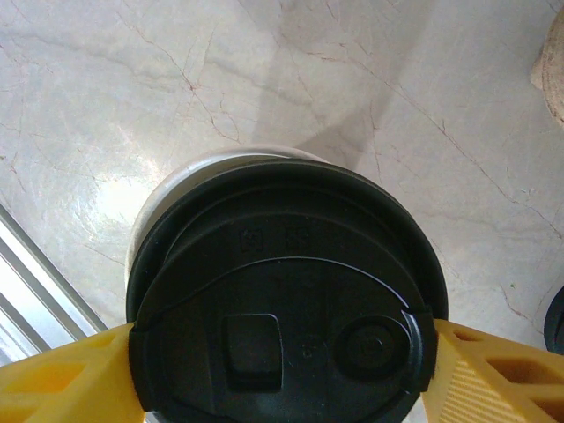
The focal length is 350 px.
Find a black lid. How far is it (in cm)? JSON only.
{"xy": [286, 291], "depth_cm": 8.0}
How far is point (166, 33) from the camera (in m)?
0.197
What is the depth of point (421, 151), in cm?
20.1
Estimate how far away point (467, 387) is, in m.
0.067
